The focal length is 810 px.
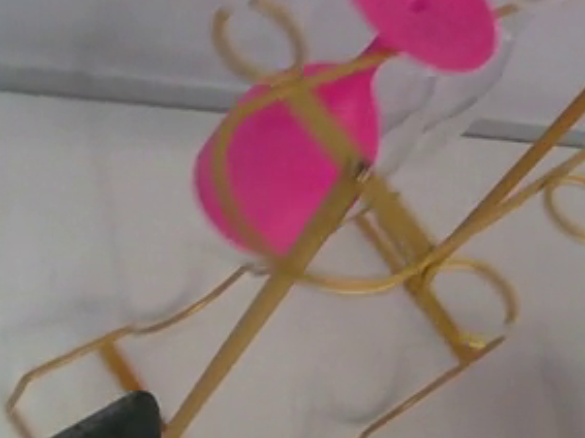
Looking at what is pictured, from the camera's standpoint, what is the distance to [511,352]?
27.63 inches

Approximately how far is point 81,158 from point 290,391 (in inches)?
9.32

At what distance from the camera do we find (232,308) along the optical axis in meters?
0.621

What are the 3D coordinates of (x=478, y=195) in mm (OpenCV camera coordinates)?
(185, -24, 790)

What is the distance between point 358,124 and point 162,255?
281mm

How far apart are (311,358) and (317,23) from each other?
0.279 m

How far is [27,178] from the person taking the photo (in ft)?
2.023

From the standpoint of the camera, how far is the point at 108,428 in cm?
12.6

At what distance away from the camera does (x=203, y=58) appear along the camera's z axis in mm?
707

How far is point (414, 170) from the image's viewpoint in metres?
0.773

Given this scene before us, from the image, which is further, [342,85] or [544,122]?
[544,122]

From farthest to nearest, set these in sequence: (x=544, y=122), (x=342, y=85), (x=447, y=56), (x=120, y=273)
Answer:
1. (x=544, y=122)
2. (x=120, y=273)
3. (x=342, y=85)
4. (x=447, y=56)

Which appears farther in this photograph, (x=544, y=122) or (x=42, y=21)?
(x=544, y=122)

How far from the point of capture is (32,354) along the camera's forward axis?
0.549 metres

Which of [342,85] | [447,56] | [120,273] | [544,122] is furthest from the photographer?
[544,122]

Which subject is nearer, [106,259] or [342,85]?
[342,85]

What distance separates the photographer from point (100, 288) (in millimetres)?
591

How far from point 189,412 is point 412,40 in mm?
248

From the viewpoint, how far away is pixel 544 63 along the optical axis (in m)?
0.797

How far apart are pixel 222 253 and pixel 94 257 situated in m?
0.096

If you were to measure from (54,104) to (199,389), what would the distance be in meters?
0.315

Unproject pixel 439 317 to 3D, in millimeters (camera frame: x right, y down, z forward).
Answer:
(125, 84, 676)

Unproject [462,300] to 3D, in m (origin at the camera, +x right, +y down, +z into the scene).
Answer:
(0.152, 0.073, 0.710)
